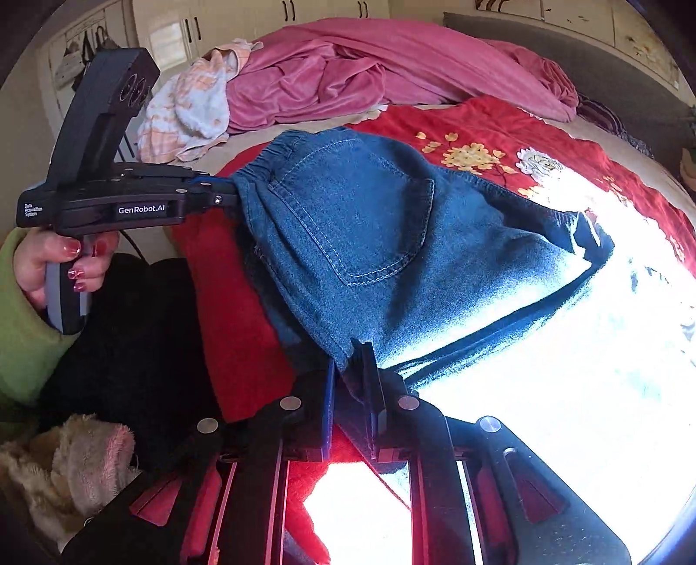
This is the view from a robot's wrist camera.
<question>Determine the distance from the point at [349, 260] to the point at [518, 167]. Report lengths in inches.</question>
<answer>10.2</answer>
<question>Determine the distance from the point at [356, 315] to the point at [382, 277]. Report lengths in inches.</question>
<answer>1.0</answer>
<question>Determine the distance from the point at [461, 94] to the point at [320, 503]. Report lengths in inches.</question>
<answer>31.3</answer>
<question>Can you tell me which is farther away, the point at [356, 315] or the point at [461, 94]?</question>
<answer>point at [461, 94]</answer>
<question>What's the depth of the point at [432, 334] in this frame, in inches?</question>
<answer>4.6</answer>
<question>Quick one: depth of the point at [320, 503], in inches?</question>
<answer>3.6</answer>
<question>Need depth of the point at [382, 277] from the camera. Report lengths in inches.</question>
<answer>5.4</answer>
